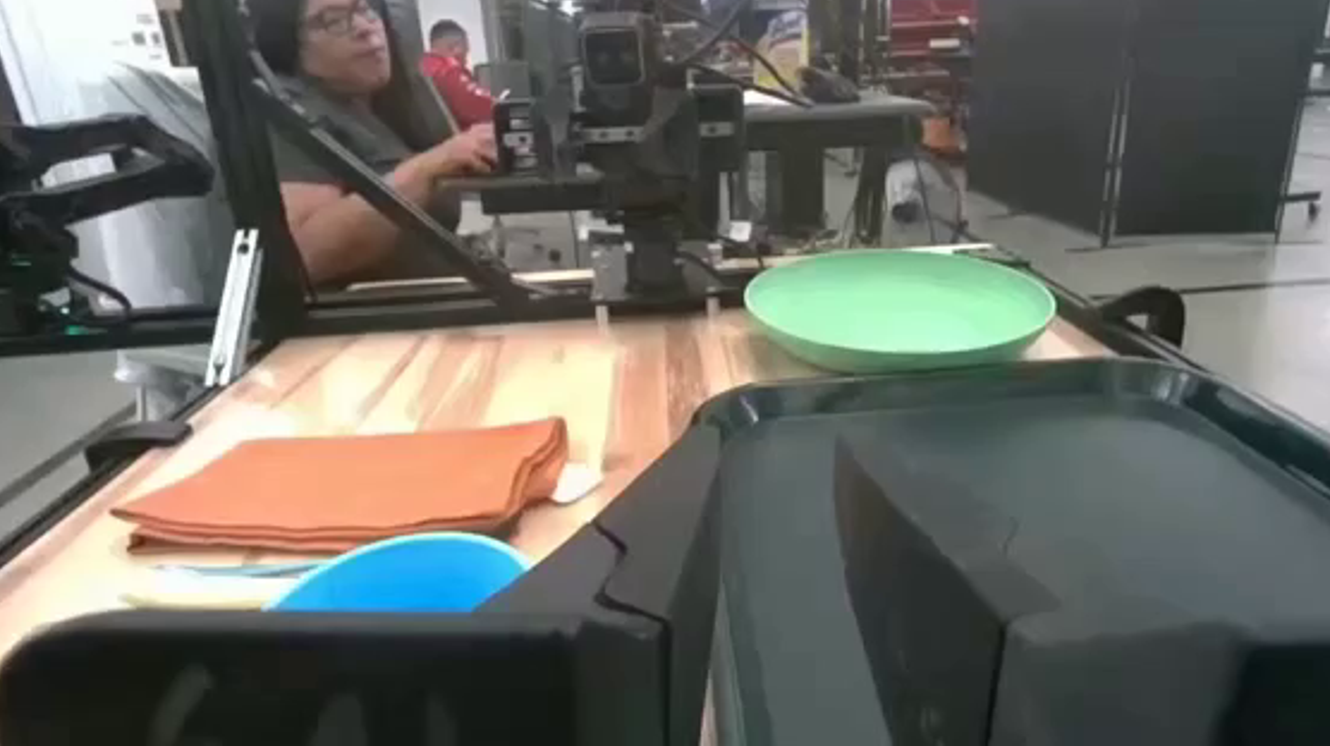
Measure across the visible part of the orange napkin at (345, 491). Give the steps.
Real size ≈ 25.1 cm
Edges: (113, 509), (559, 476)
Apparent size = √((559 - 113)² + (509 - 476)²) = 447 px
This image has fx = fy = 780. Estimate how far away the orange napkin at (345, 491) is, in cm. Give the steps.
Distance = focal length · real size / apparent size = 780 · 25.1 / 447 = 43.8 cm
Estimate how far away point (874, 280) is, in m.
0.769
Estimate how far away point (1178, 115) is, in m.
3.812
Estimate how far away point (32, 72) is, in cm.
298.5
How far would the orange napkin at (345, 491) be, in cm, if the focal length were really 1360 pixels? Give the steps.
Distance = focal length · real size / apparent size = 1360 · 25.1 / 447 = 76.4 cm
